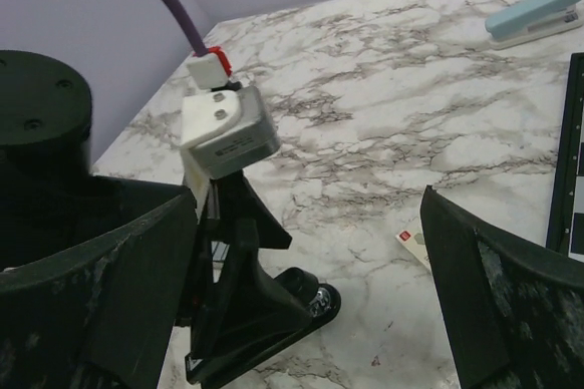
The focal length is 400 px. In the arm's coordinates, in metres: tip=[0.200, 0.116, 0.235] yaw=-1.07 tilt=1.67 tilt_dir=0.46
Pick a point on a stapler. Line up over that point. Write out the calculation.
Stapler: at (547, 13)
Going straight down, the gripper lands at: (443, 374)
Gap right in the picture ≈ 0.209 m
Gap up in the picture ≈ 0.340 m
Picture right, in the arm's axes = (cos(yaw), sin(yaw)) = (cos(-1.07), sin(-1.07)) = (0.480, -0.877)
Picture up, in the arm's axes = (-sin(yaw), cos(yaw)) = (0.877, 0.480)
Move = gap right × picture right + gap up × picture up = 0.209 × (0.480, -0.877) + 0.340 × (0.877, 0.480) = (0.398, -0.020) m
Goal = tip + move = (0.200, 0.116) + (0.398, -0.020) = (0.598, 0.096) m
Length of the move = √(0.398² + (-0.020)²) = 0.399 m
Lined up before the move (within 0.02 m)? 0.399 ≥ 0.02, so no
